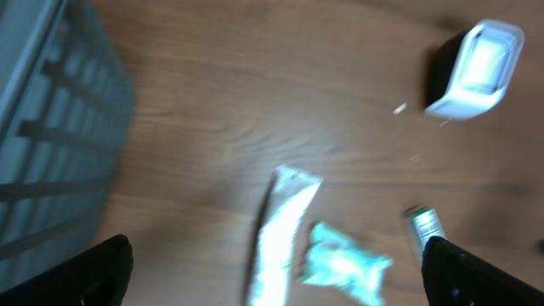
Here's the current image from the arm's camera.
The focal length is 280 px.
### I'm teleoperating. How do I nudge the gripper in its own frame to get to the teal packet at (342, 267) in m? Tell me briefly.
I'd say 0.095 meters right, 0.230 meters down and 0.196 meters forward.

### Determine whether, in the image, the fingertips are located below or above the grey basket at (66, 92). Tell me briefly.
In the image, the fingertips are below the grey basket at (66, 92).

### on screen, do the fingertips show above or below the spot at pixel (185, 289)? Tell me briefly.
In the shot, the fingertips are above the spot at pixel (185, 289).

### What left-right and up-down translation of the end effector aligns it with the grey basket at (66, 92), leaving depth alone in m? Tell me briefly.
Move 0.139 meters left and 0.028 meters up.

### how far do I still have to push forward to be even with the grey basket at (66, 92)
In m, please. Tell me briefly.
About 0.113 meters along the axis.

